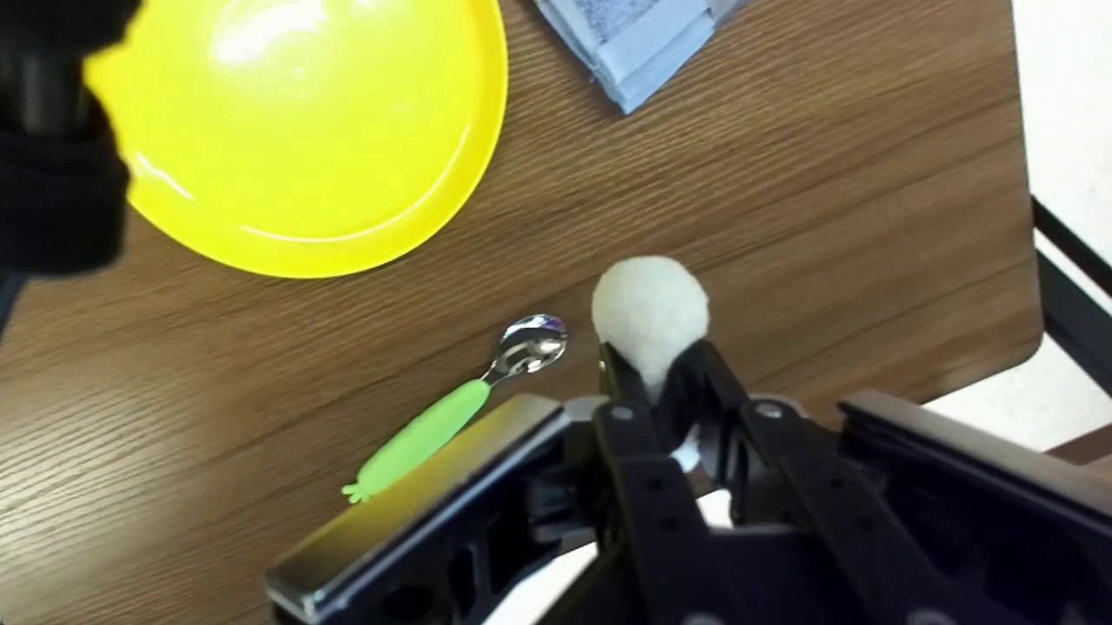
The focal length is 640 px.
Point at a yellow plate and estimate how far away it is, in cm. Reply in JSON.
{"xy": [307, 111], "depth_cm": 29.0}
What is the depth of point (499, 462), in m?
0.11
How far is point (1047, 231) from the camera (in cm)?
37.3
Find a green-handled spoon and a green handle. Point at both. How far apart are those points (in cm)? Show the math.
Green-handled spoon: at (534, 339), depth ≈ 34.2 cm
Green handle: at (430, 430), depth ≈ 34.9 cm
Offset across the image ≈ 7.6 cm
Depth offset = 34.9 - 34.2 = 0.7 cm
Total distance = √(offset across the image² + depth offset²) = √(7.6² + 0.7²) = 7.6 cm
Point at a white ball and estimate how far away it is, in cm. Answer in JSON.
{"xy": [650, 315], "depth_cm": 16.0}
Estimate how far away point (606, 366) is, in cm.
16.2
